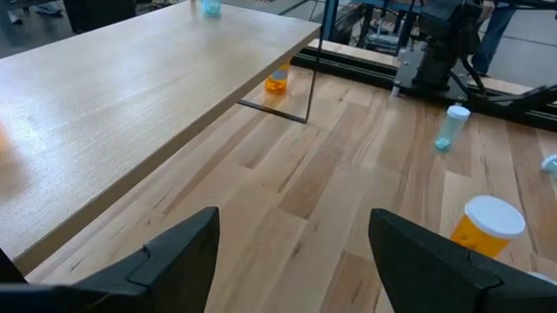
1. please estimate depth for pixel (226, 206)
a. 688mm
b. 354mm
b. 354mm
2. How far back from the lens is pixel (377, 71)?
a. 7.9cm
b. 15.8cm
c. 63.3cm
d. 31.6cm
c. 63.3cm
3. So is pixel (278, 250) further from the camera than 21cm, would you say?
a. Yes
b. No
a. Yes
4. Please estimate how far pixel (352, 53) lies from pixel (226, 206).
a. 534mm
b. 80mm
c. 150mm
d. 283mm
a. 534mm
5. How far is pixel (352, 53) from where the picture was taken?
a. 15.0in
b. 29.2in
b. 29.2in
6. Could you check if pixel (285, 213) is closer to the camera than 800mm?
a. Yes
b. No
a. Yes
